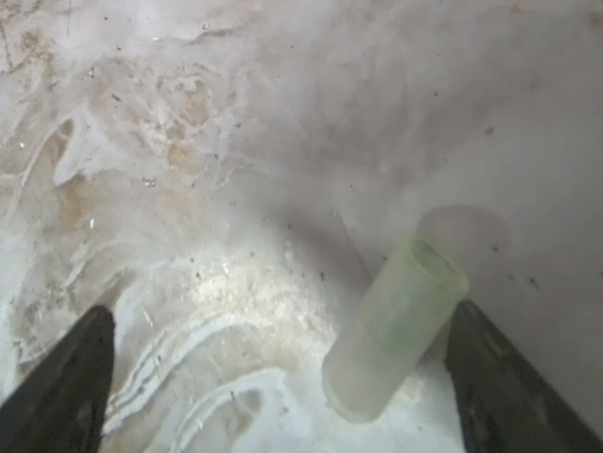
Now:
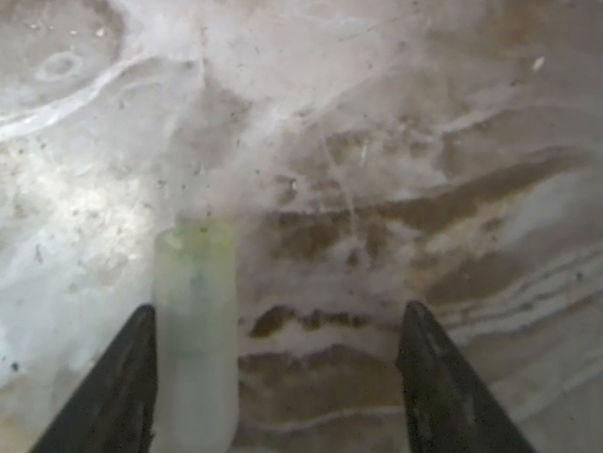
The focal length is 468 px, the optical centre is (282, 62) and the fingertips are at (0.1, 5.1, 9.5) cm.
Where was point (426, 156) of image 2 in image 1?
[64, 305]
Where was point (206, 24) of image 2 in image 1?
out of view
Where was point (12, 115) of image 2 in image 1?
out of view
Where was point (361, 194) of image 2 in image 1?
[46, 340]
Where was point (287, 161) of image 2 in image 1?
[14, 332]
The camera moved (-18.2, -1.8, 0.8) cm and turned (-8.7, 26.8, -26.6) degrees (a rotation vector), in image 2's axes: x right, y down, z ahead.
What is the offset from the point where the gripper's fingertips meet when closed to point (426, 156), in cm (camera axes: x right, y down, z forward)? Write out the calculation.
In image 1: (64, 305)
Lens distortion: small
Corrected for the turn = (64, 305) rotated by (8.7, -26.8, 26.6) degrees = (-407, 83)
Disparity in x = -407 - 426 = -833 px
Pixels from centre = -407 - 282 = -689 px
Depth = (focal length × move right - pixels from centre × move ahead) / disparity = (468 × (-18.2) - (-689) × 0.8) / (-833) = (-8517.6 - (-551.2)) / (-833) = -7966.4 / (-833) = 9.6 cm
Right of the camera = (x - centre x) × depth / focal length = (426 - 282) × 9.6 / 468 = 3.0 cm
Down from the camera = (y - centre y) × depth / focal length = (156 - 62) × 9.6 / 468 = 1.9 cm
Offset = (right, down, depth) - fingertips = (3.0, 1.9, 9.6) - (0.1, 5.1, 9.5) = (2.9, -3.2, 0.1) cm
Would the fingertips close on that exact spot? no
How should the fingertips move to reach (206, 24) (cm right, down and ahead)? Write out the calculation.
In image 1: out of view, so can't triangulate
Depth ≈ 9.6 cm
Right of the camera = (x - centre x) × depth / focal length = (206 - 282) × 9.6 / 468 = -1.6 cm
Down from the camera = (y - centre y) × depth / focal length = (24 - 62) × 9.6 / 468 = -0.8 cm
Offset = (right, down, depth) - fingertips = (-1.6, -0.8, 9.6) - (0.1, 5.1, 9.5) = (-1.7, -5.9, 0.1) cm
Would the fingertips close on that exact spot? no
